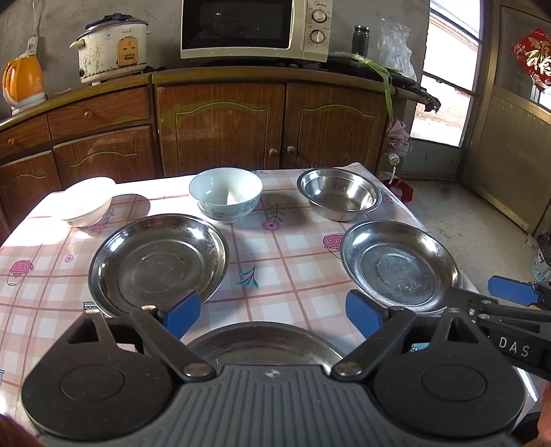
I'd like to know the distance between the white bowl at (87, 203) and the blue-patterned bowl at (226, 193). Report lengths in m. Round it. 0.30 m.
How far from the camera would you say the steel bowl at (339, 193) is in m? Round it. 0.53 m.
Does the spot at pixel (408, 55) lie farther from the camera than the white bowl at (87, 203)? Yes.
